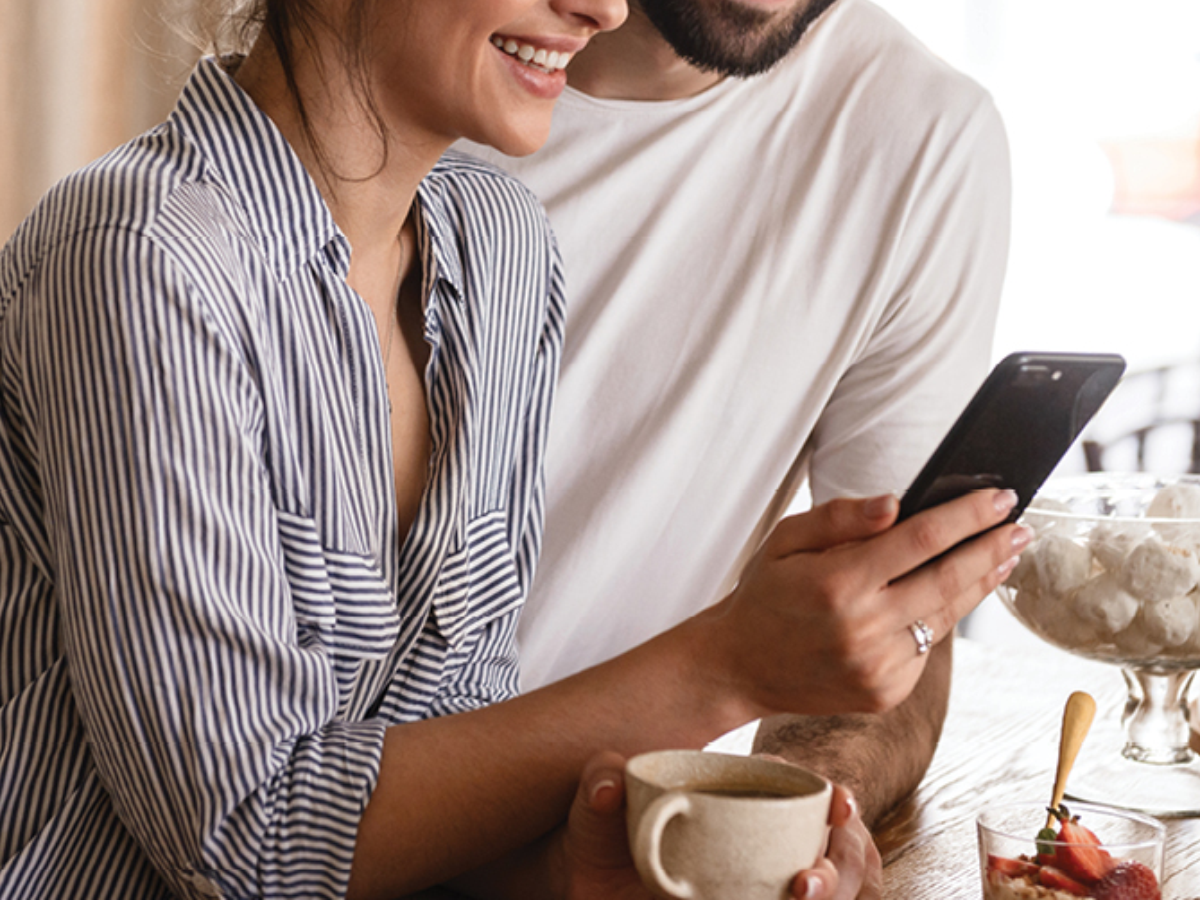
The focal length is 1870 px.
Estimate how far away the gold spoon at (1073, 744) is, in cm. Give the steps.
Edge pixels: (1085, 691), (1050, 814)
Actual span across the view ≈ 7.8 cm
Apparent span = √((1085 − 1050)² + (814 − 691)²) = 128 px
Distance = focal length × actual span / apparent span = 1870 × 7.8 / 128 = 114.0 cm
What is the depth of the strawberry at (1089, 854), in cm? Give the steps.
Edge pixels: (1061, 824), (1114, 868)
Actual span across the view ≈ 3.8 cm
Apparent span = √((1114 − 1061)² + (868 − 824)²) = 69 px
Distance = focal length × actual span / apparent span = 1870 × 3.8 / 69 = 103.0 cm
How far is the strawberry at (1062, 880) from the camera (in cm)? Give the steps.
Edge pixels: (1037, 869), (1088, 895)
Actual span across the view ≈ 3.2 cm
Apparent span = √((1088 − 1037)² + (895 − 869)²) = 57 px
Distance = focal length × actual span / apparent span = 1870 × 3.2 / 57 = 105.0 cm
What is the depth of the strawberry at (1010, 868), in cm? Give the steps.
Edge pixels: (987, 860), (1040, 870)
Actual span across the view ≈ 3.0 cm
Apparent span = √((1040 − 987)² + (870 − 860)²) = 54 px
Distance = focal length × actual span / apparent span = 1870 × 3.0 / 54 = 103.9 cm
